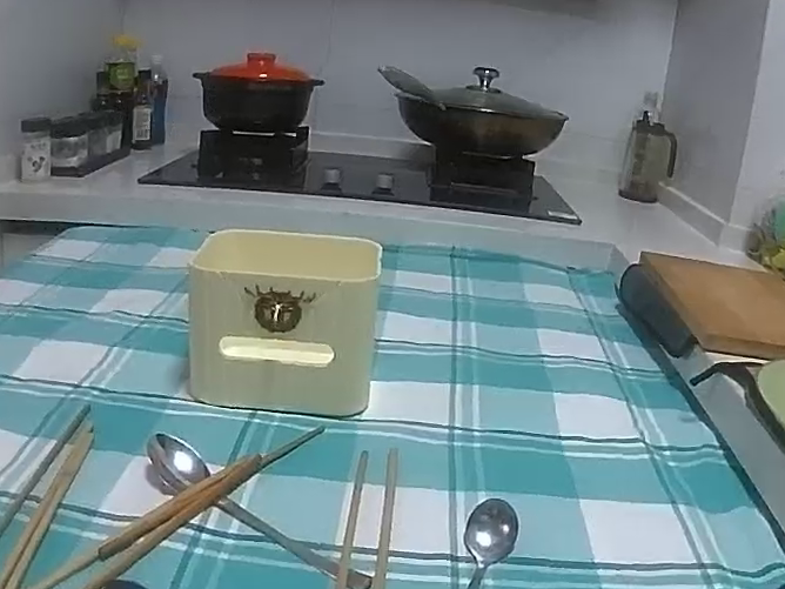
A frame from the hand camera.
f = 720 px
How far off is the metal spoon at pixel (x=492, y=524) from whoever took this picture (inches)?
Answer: 18.8
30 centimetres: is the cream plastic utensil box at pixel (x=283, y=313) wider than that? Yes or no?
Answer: no
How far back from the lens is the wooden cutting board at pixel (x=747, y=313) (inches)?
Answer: 30.6
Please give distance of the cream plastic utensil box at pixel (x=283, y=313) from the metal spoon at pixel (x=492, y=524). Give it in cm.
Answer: 24.1
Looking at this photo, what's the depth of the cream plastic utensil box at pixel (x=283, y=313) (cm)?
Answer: 57.1
